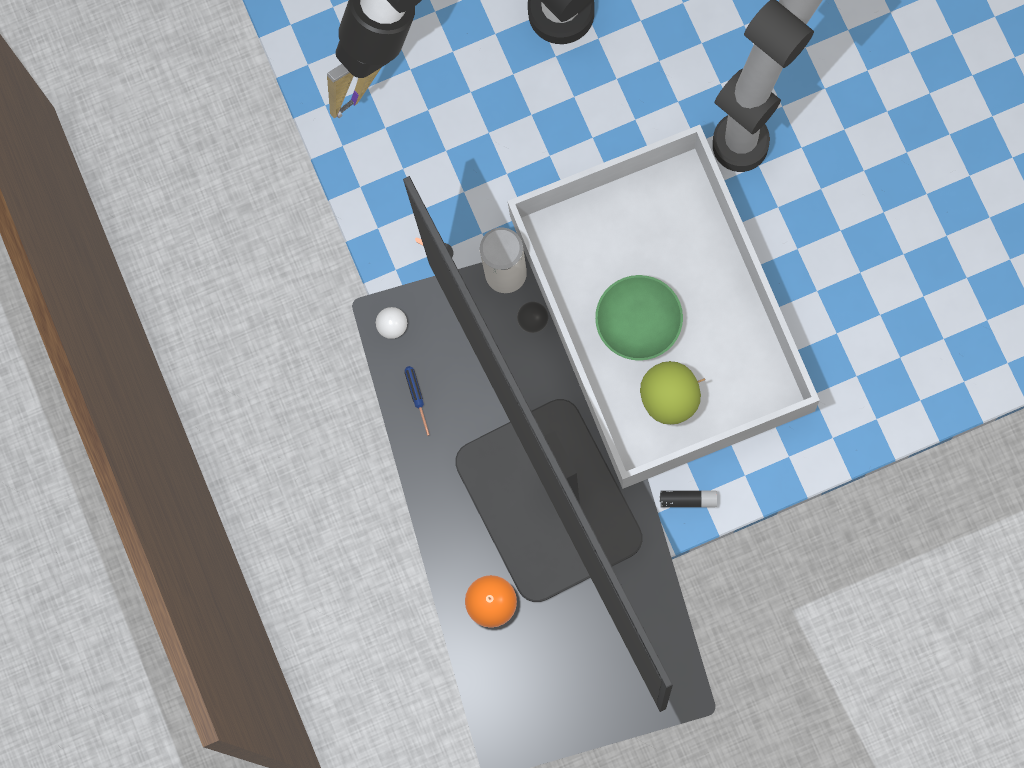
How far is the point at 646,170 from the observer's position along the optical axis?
3173 mm

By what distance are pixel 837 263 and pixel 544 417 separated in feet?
1.38

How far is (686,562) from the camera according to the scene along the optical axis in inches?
154.55

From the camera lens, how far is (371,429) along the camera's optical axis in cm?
398.9

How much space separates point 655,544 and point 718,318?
298 mm

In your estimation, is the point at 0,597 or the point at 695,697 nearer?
the point at 695,697

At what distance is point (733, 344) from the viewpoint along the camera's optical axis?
3124mm

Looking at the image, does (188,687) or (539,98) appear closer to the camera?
(188,687)

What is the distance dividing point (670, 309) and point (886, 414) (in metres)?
0.30

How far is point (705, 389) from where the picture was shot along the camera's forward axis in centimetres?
311.5

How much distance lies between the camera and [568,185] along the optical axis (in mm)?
3111

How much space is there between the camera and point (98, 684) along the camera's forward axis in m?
3.93

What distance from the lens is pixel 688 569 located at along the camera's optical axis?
3923mm

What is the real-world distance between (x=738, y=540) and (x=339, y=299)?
29.67 inches

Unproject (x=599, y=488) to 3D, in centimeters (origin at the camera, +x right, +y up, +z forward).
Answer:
(10.9, -13.0, 308.9)

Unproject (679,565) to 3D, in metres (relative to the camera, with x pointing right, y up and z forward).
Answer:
(0.265, -0.287, 3.925)

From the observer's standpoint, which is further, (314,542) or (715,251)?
(314,542)
